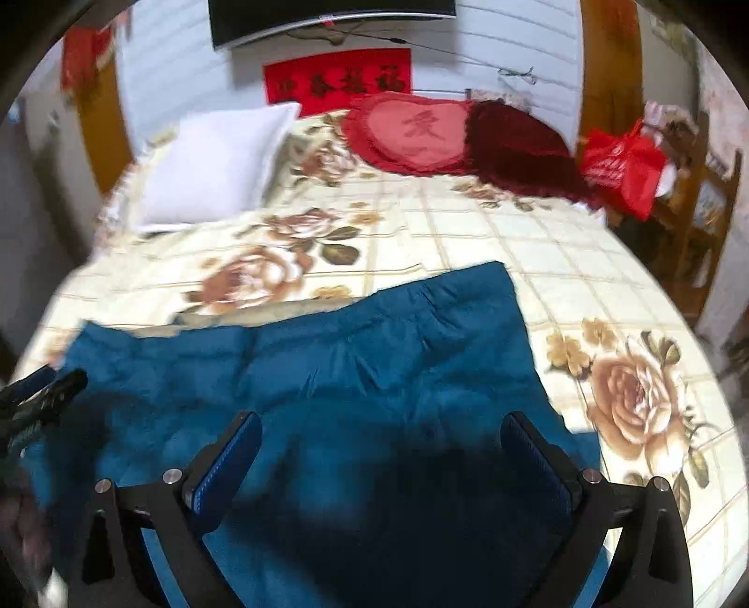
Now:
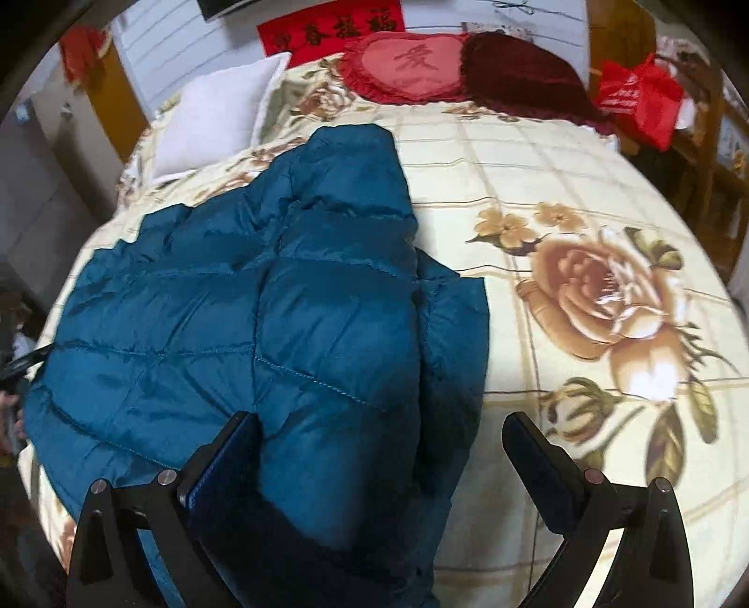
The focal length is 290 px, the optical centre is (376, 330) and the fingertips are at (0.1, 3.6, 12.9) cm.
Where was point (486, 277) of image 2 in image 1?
[570, 410]
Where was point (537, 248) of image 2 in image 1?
[592, 371]
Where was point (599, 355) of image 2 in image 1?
[639, 453]
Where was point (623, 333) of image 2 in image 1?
[650, 431]
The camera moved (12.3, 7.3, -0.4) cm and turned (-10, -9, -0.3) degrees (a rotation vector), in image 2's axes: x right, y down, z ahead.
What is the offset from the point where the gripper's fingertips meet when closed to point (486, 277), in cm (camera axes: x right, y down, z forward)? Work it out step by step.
Same point in image 1: (570, 410)
Lens distortion: too large to triangulate
Estimated depth ≈ 19.5 cm
Right of the camera ≈ 8.0 cm
Down from the camera ≈ -3.8 cm
From the fingertips = (right, down, depth) − fingertips = (8.0, -3.8, 19.5) − (0.1, 3.6, 12.9) = (7.9, -7.4, 6.6) cm
Is that point where the fingertips would close? no
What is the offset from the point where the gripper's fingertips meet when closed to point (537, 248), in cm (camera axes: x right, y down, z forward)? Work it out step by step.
Same point in image 1: (592, 371)
Lens distortion: too large to triangulate
Estimated depth ≈ 20.5 cm
Right of the camera ≈ 13.3 cm
Down from the camera ≈ -6.8 cm
From the fingertips = (right, down, depth) − fingertips = (13.3, -6.8, 20.5) − (0.1, 3.6, 12.9) = (13.2, -10.4, 7.6) cm
Is that point where the fingertips would close? no
